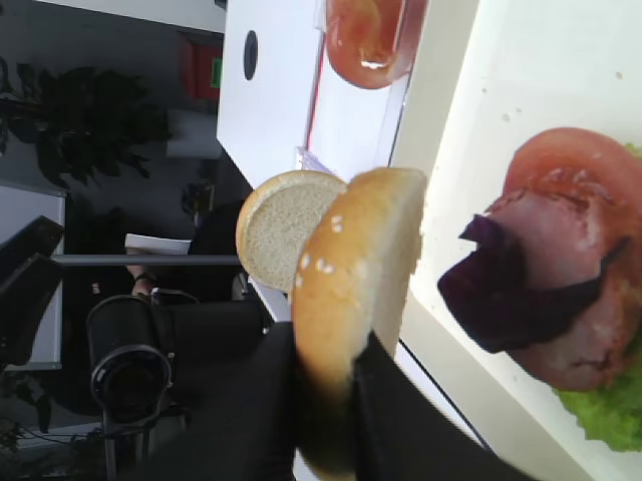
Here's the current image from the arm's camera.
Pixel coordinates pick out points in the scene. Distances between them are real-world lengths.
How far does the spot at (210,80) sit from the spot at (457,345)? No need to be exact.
approx 1.5 meters
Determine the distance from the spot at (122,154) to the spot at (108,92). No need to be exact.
Straight line: 0.4 meters.
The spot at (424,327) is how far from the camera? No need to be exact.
Its depth is about 0.3 meters.
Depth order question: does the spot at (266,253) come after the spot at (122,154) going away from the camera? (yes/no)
No
